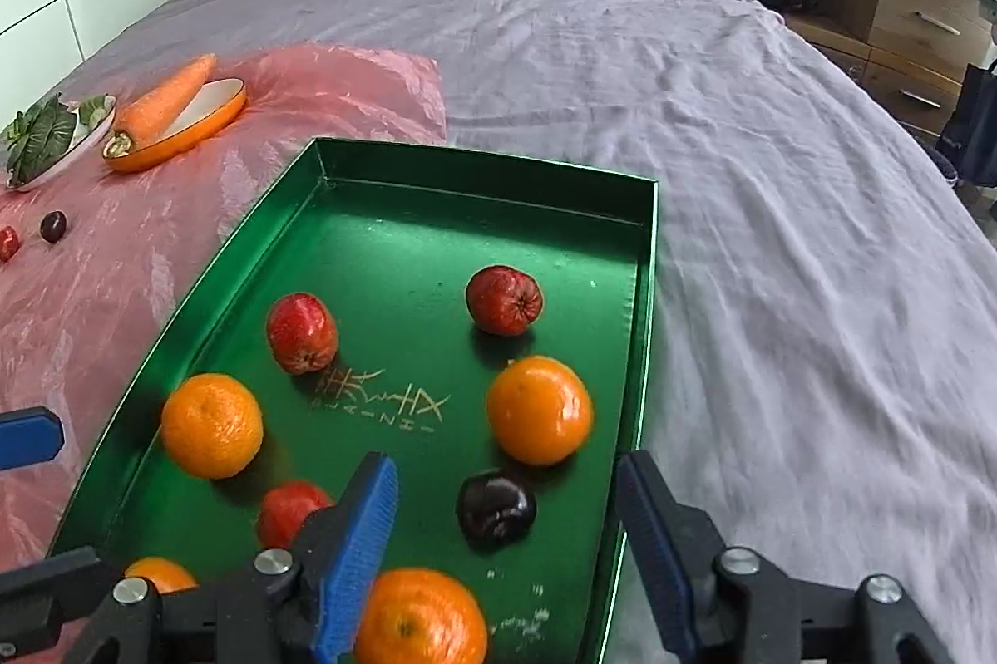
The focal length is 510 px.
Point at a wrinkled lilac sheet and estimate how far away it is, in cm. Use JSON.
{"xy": [861, 404], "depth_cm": 19.7}
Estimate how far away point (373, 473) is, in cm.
11.1
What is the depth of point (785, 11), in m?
1.096
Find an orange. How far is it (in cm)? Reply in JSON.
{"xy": [421, 640], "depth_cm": 12.9}
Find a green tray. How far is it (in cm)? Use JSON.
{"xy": [376, 228], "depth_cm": 29.5}
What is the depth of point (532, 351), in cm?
23.8
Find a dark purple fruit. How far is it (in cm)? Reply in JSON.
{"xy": [496, 509], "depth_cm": 17.1}
